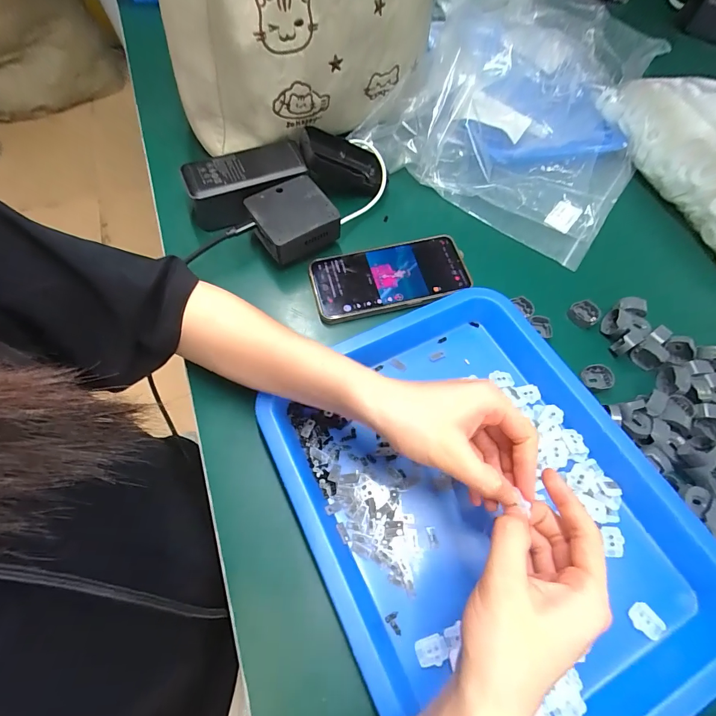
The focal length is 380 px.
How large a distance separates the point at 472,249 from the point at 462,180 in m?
0.09

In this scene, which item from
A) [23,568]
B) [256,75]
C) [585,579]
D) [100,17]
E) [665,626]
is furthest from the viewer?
[100,17]

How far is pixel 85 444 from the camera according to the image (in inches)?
6.66

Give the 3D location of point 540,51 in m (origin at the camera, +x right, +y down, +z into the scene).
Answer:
(0.259, -0.436, 0.537)

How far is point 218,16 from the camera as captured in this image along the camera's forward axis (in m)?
0.33

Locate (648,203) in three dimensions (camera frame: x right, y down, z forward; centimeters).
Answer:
(40.9, -21.8, 53.0)

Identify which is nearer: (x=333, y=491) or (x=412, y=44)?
(x=333, y=491)

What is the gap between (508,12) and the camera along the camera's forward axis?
2.065 ft

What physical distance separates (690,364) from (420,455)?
32.2 centimetres

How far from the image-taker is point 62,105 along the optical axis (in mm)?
1586

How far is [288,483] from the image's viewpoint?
29.1 centimetres

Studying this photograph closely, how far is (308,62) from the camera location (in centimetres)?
37.9

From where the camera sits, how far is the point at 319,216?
38.4cm

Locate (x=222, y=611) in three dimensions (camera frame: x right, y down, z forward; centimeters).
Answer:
(-9.6, 18.0, 26.8)

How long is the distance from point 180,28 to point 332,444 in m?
0.41

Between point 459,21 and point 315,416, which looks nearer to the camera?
point 315,416

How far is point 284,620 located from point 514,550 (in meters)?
0.18

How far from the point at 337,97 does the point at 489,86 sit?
20.1 cm

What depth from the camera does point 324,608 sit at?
27.7cm

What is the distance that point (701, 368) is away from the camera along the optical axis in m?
0.37

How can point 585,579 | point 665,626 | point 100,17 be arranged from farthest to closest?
point 100,17
point 665,626
point 585,579

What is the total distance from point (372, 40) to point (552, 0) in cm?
54.2
